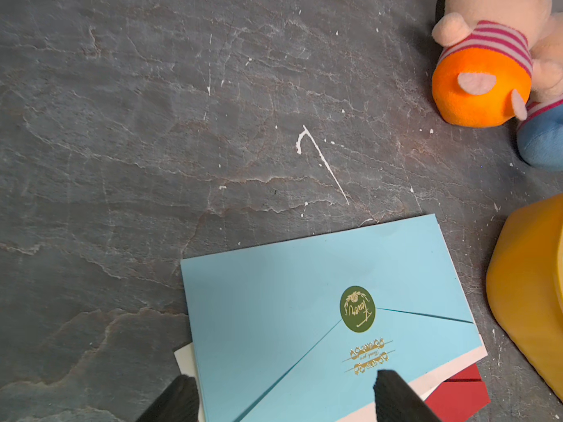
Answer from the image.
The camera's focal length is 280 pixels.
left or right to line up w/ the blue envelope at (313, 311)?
right
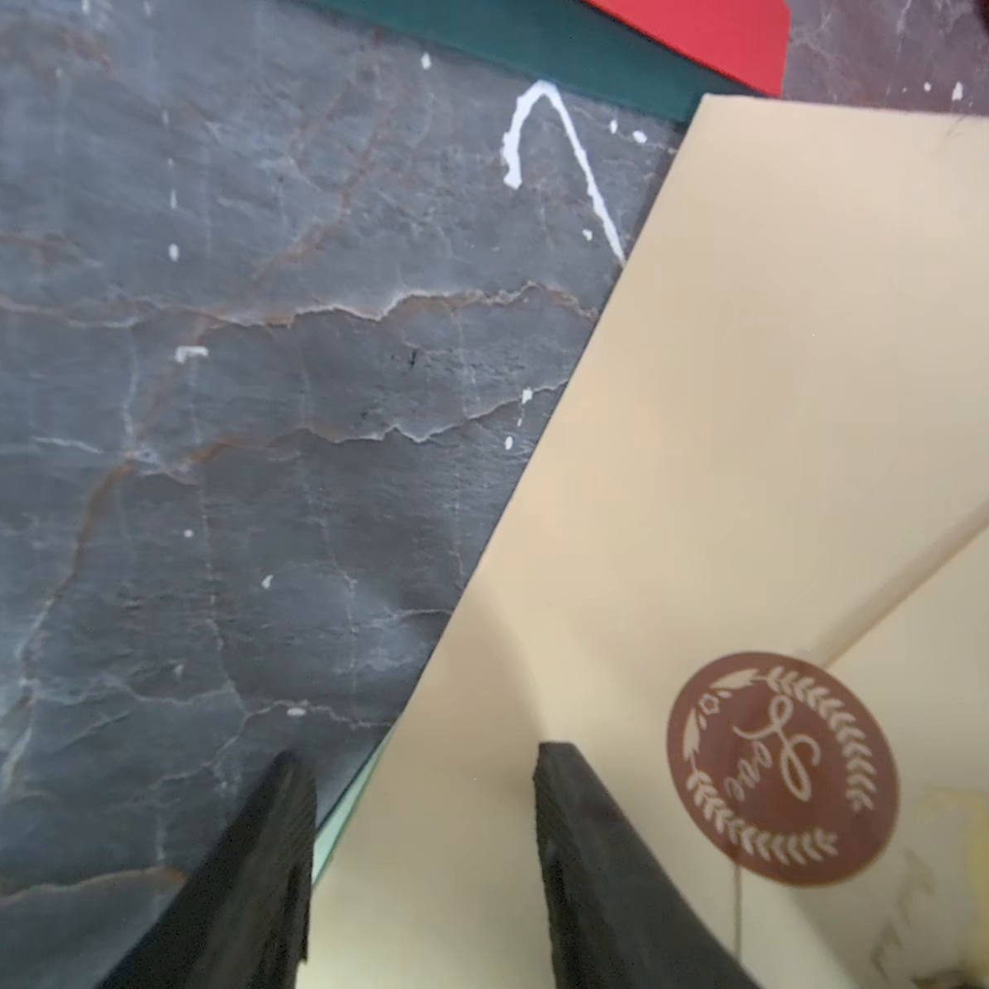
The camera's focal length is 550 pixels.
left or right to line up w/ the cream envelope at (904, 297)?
right
